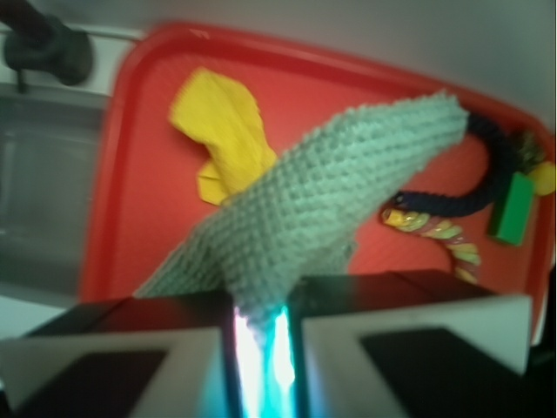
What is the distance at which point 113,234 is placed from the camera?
21.7cm

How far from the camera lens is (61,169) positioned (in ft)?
0.729

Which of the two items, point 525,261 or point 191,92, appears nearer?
point 191,92

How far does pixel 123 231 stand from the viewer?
0.724 ft

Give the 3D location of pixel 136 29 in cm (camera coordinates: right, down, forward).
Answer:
(-10.2, -14.6, 21.7)

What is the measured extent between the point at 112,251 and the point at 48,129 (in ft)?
0.368

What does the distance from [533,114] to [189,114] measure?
1.072 feet

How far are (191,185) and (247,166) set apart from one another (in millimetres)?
56

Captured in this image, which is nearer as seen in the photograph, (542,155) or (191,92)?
(191,92)

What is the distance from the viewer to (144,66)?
209mm

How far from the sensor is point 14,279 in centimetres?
22.1

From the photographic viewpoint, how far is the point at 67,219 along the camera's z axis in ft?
0.738

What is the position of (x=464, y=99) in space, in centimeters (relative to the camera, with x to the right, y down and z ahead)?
(17.7, -10.0, 24.0)

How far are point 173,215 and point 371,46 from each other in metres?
0.213

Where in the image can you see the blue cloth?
(331, 204)

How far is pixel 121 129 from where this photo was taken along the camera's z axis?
20.6 cm

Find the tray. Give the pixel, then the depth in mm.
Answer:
[140, 173], 220 mm

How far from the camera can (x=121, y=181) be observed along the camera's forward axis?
21.6cm
